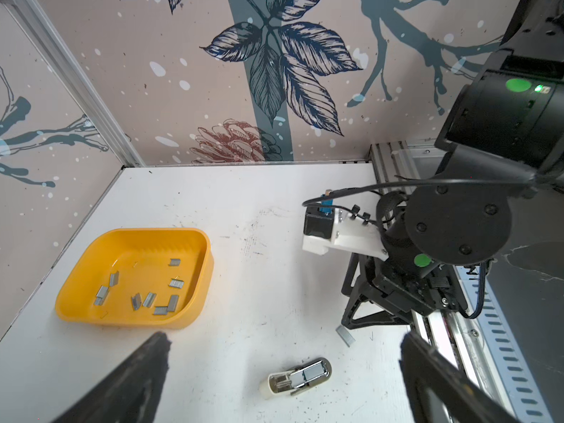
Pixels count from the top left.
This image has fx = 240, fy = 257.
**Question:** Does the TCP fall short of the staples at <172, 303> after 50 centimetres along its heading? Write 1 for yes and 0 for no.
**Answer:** 0

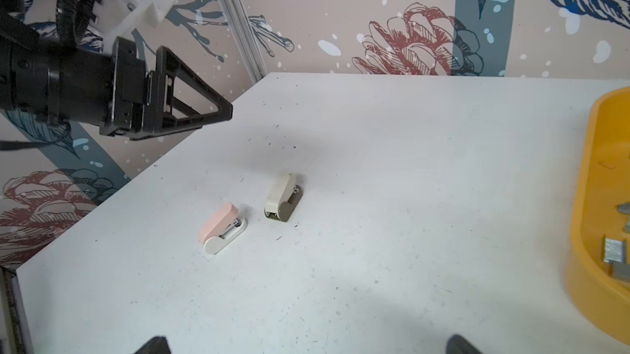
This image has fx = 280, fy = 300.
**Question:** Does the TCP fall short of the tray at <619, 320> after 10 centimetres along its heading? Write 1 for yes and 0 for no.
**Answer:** 0

